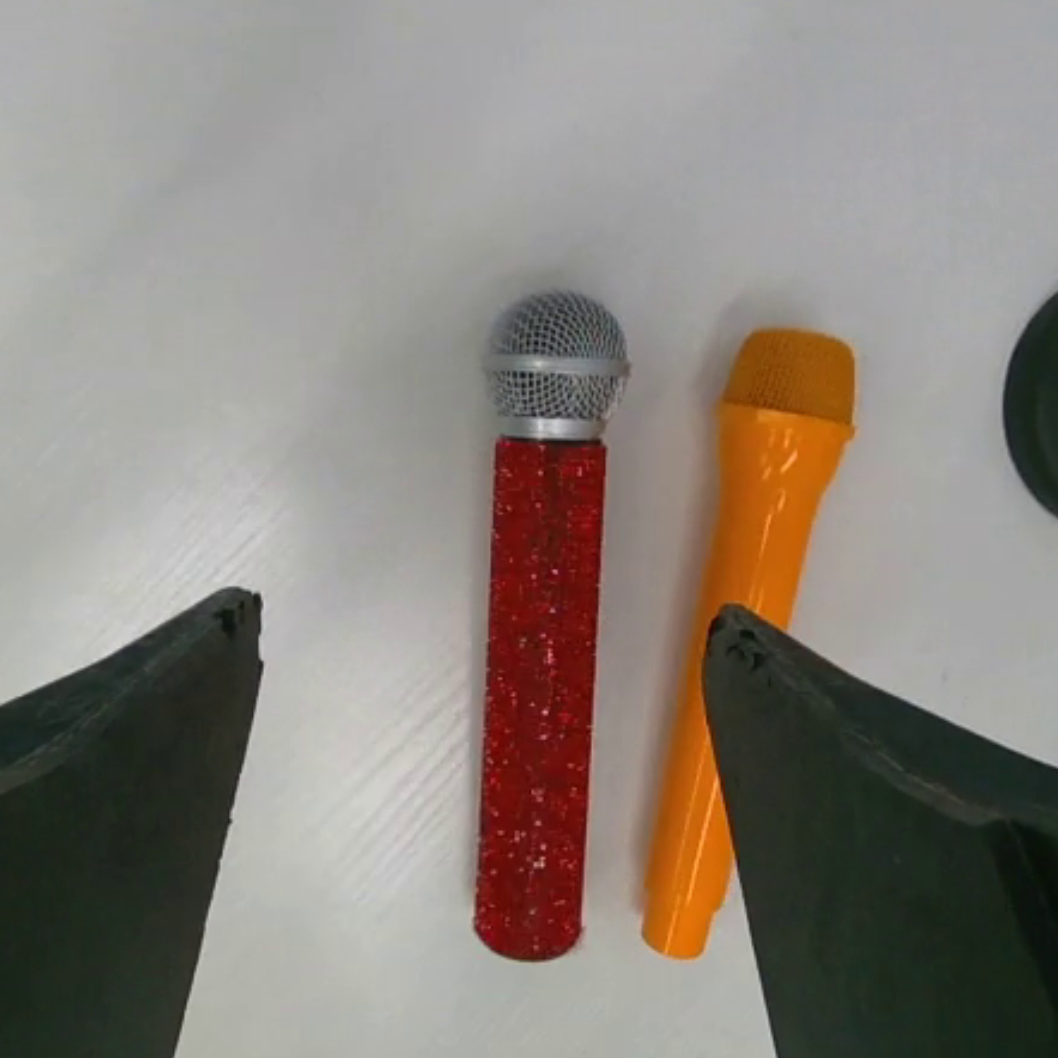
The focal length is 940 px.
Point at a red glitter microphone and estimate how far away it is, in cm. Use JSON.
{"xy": [556, 360], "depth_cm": 29.9}
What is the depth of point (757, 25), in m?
0.347
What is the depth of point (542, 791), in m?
0.325
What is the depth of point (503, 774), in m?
0.329
